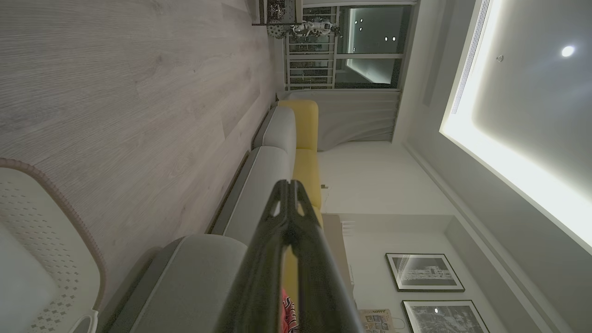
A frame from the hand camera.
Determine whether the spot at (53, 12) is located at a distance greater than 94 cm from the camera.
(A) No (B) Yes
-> A
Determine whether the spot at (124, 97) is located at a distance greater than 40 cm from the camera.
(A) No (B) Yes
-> B
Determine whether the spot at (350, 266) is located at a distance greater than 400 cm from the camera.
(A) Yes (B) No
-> B
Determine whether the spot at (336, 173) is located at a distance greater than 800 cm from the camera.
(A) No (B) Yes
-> A
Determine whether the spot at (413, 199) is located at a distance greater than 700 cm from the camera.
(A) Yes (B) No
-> B
